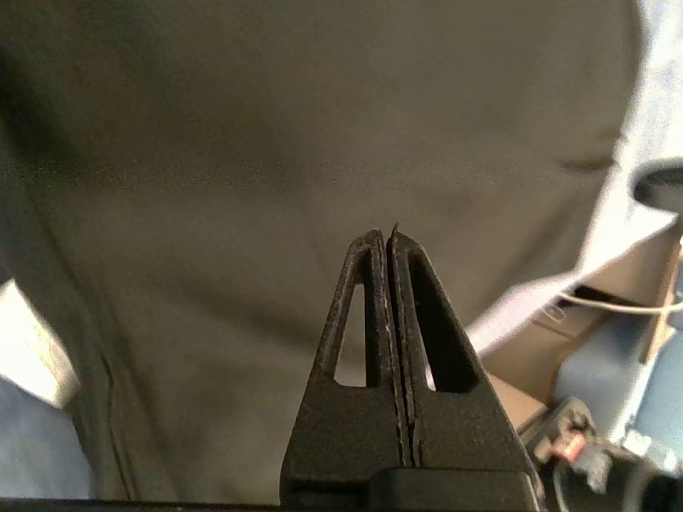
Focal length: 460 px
> Is point 640,319 less than 20 inches from the camera? Yes or no?
No.
> I want the one farther from the camera, point 578,380 or point 240,342.
Point 578,380.
> Which of point 294,252 or point 168,177 is the shorter distance from the camera?
Point 168,177.
> From the camera, how far is point 670,97?
16.1 inches.
> At what distance from the camera does point 293,31 appear?
6.6 inches.
> Point 294,252 is how far from point 240,342?
1.7 inches.
